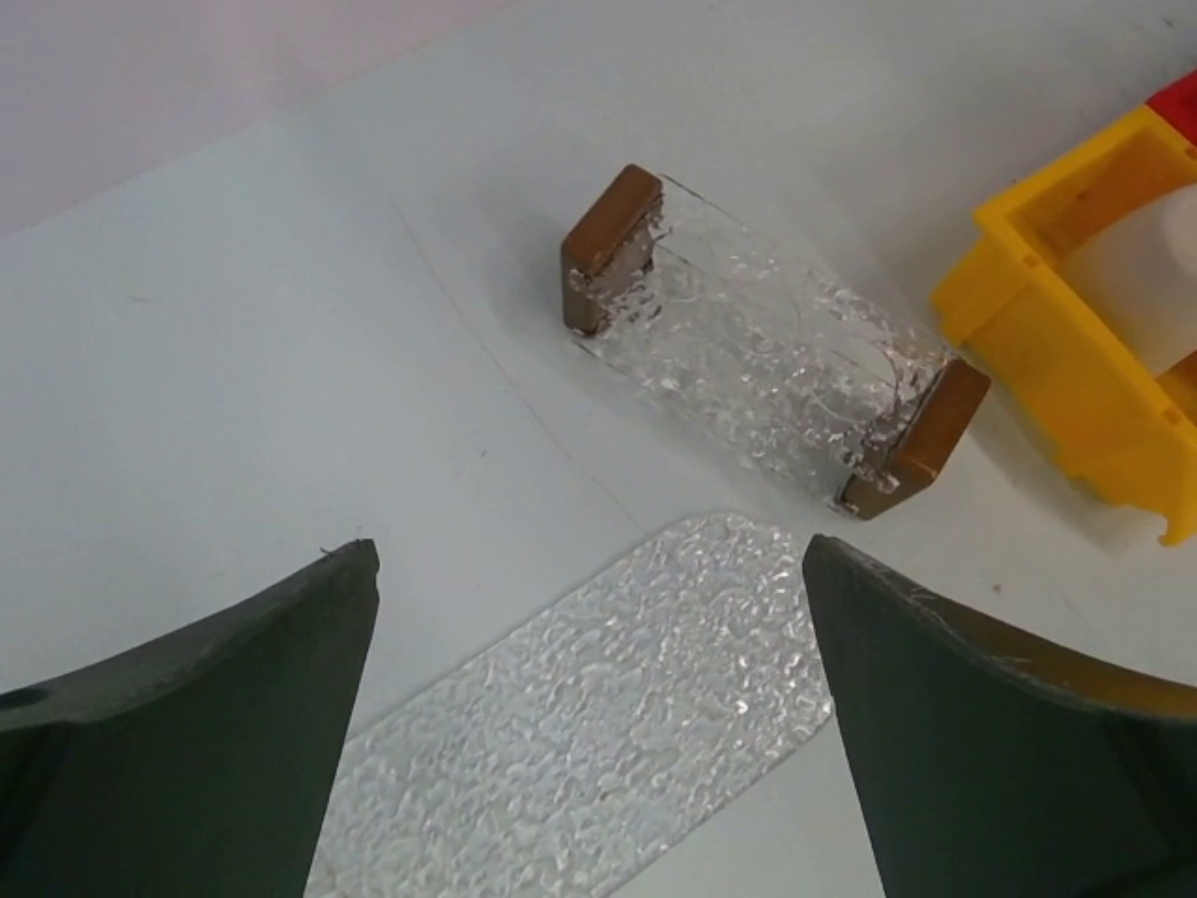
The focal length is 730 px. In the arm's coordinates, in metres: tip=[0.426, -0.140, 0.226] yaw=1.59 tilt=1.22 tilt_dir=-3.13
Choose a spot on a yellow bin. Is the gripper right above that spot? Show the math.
Yellow bin: pixel (1119, 429)
Where the gripper would land: (602, 640)
Offset right in the image: about 0.240 m
Offset up in the image: about 0.088 m
Image right, in the arm's axes = (cos(yaw), sin(yaw)) = (cos(1.59), sin(1.59)) = (-0.019, 1.000)
Image up, in the arm's axes = (-sin(yaw), cos(yaw)) = (-1.000, -0.019)
Move = offset right * image right + offset up * image up = 0.240 * (-0.019, 1.000) + 0.088 * (-1.000, -0.019) = (-0.093, 0.238) m
New position = tip + move = (0.426, -0.140) + (-0.093, 0.238) = (0.333, 0.098) m
Length of the move = sqrt((-0.093)^2 + 0.238^2) = 0.256 m
Lined up (within 0.02 m)? 0.256 >= 0.02, so no
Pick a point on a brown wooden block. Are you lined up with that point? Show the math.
Brown wooden block: pixel (937, 429)
Where the gripper would land: (602, 640)
Offset right in the image: about 0.143 m
Offset up in the image: about 0.078 m
Image right, in the arm's axes = (cos(yaw), sin(yaw)) = (cos(1.59), sin(1.59)) = (-0.019, 1.000)
Image up, in the arm's axes = (-sin(yaw), cos(yaw)) = (-1.000, -0.019)
Move = offset right * image right + offset up * image up = 0.143 * (-0.019, 1.000) + 0.078 * (-1.000, -0.019) = (-0.081, 0.142) m
New position = tip + move = (0.426, -0.140) + (-0.081, 0.142) = (0.345, 0.002) m
Length of the move = sqrt((-0.081)^2 + 0.142^2) = 0.163 m
Lined up (within 0.02 m)? 0.163 >= 0.02, so no
